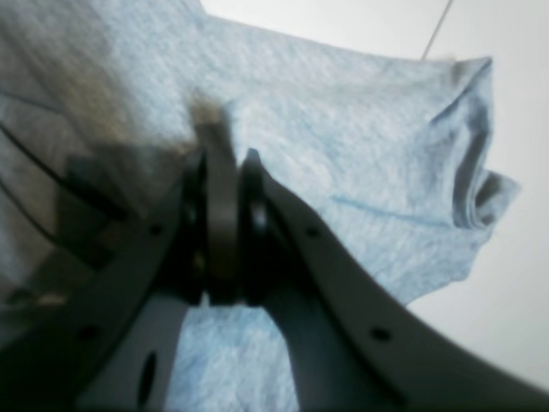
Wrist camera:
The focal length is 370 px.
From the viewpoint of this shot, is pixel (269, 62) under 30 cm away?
yes

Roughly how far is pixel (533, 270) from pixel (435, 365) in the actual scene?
23.4 cm

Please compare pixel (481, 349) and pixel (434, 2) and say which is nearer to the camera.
pixel (434, 2)

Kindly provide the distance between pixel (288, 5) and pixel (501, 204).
15.0 cm

